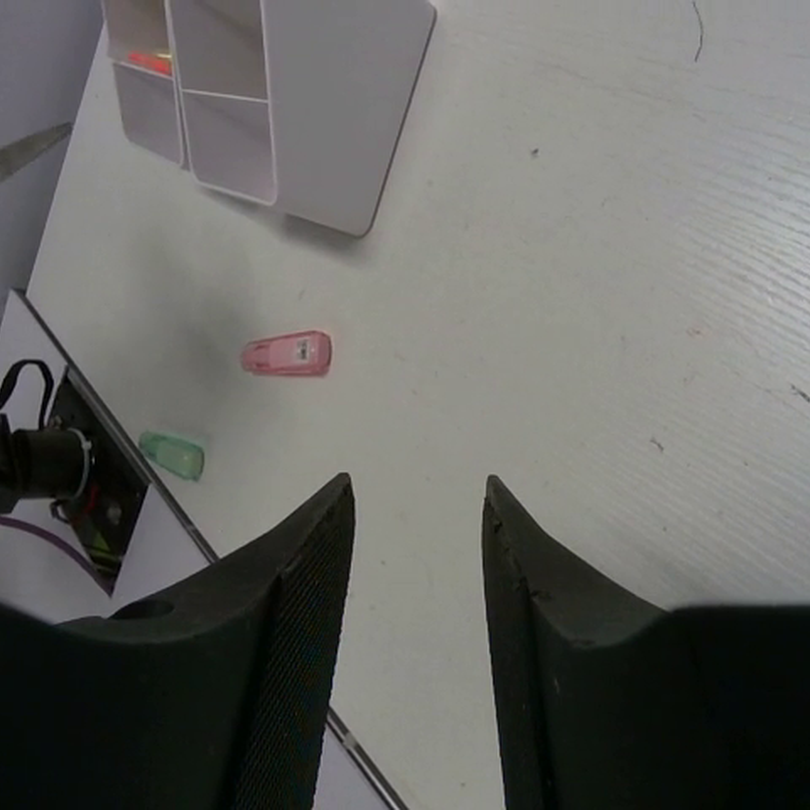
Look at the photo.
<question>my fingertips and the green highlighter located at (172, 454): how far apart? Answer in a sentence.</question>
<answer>From the end effector fingertips to the green highlighter located at (172, 454) it is 42.4cm.</answer>
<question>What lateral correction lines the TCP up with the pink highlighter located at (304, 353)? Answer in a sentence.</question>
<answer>To be in line with the pink highlighter located at (304, 353), the fingertips should slide 8.6cm to the left.</answer>
